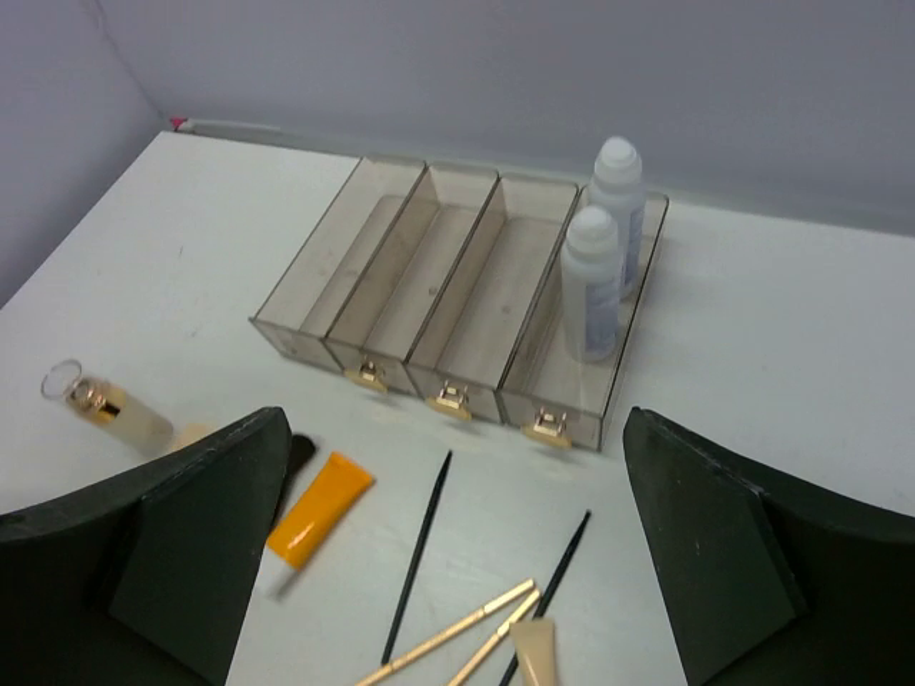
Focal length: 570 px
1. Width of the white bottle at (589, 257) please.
4.0 cm or so.
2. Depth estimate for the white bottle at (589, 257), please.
37.4 cm from the camera.
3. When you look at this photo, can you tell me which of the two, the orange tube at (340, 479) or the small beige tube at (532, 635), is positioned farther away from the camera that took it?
The orange tube is more distant.
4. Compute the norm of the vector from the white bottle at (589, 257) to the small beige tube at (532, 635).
Around 25.5 cm, point to point.
